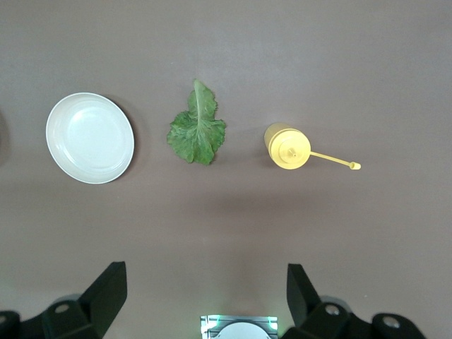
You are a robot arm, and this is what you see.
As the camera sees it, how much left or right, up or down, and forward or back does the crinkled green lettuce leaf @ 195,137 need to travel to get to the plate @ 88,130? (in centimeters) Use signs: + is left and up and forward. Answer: 24.2, 2.0, 2.9
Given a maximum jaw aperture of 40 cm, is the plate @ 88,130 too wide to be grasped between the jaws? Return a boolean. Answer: False
